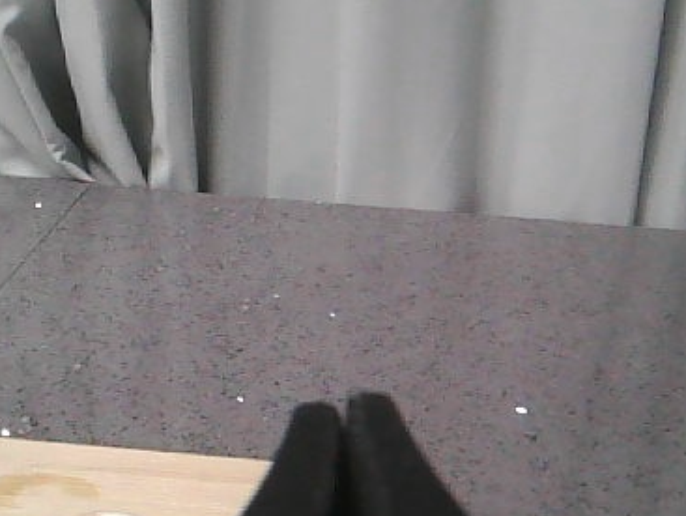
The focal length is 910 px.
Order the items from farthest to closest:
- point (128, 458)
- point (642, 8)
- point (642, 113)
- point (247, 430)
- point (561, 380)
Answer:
point (642, 113), point (642, 8), point (561, 380), point (247, 430), point (128, 458)

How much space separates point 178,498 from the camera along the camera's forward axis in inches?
16.19

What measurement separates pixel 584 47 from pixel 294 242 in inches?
9.80

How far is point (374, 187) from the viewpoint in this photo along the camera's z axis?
2.354 ft

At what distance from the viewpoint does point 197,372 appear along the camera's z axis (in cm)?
52.2

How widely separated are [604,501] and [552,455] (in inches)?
1.47

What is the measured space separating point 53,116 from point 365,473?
67.0 centimetres

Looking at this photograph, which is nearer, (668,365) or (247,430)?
(247,430)

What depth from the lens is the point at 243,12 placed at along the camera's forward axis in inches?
27.41

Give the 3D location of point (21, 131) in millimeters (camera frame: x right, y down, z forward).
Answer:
(-253, -99, 720)

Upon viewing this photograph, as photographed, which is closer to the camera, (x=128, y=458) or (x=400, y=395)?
(x=128, y=458)

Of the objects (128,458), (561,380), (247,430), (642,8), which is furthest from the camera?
(642,8)

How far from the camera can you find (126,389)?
0.506 m

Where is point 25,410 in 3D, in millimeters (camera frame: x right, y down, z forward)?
(-167, 80, 489)

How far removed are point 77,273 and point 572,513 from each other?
351 millimetres

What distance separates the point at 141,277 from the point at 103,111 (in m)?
0.156

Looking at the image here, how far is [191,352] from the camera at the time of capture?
21.20 inches

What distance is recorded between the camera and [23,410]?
0.489m

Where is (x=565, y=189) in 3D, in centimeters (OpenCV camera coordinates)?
(17.1, -5.3, 70.2)

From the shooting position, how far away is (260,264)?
63.1cm

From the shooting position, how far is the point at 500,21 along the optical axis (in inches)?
25.85

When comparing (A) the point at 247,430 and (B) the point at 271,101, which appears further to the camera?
(B) the point at 271,101

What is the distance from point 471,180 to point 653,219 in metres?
0.142
